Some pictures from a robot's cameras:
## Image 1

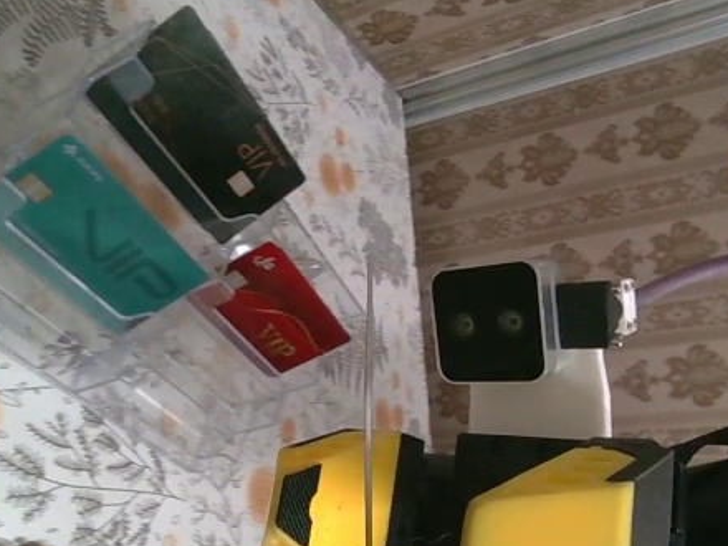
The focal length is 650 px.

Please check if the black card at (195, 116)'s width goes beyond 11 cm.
nope
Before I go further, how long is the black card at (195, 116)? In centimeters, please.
~9.0 cm
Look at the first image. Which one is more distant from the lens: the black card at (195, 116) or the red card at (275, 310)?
the red card
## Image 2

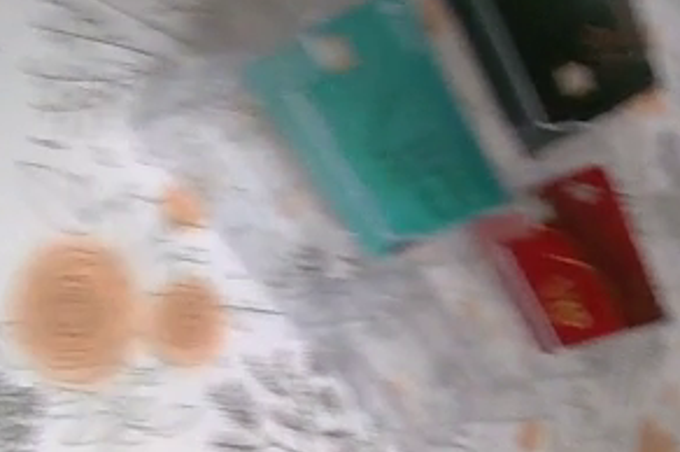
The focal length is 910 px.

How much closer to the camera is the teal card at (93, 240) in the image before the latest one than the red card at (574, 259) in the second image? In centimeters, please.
7.5 cm
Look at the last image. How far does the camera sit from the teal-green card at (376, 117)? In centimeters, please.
~28.8 cm
